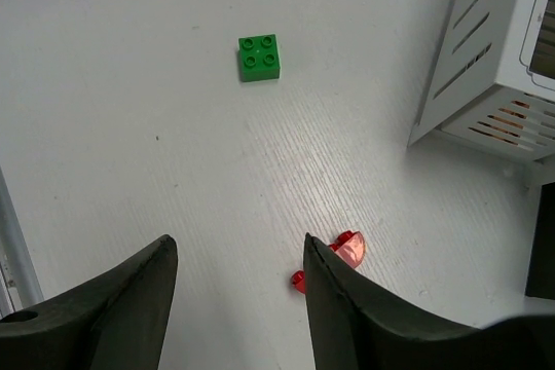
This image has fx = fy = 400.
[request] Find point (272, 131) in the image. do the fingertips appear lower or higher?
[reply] lower
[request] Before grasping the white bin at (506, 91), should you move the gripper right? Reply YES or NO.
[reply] YES
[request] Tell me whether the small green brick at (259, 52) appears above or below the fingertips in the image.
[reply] above
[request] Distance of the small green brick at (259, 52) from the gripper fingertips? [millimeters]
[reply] 234mm
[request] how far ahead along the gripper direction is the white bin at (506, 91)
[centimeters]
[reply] 10.3cm
